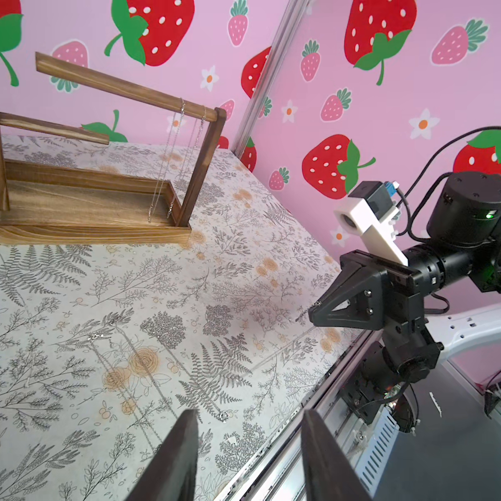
The gap between the jaw tips and the top bar located at <50, 65> is about 37.7 centimetres.
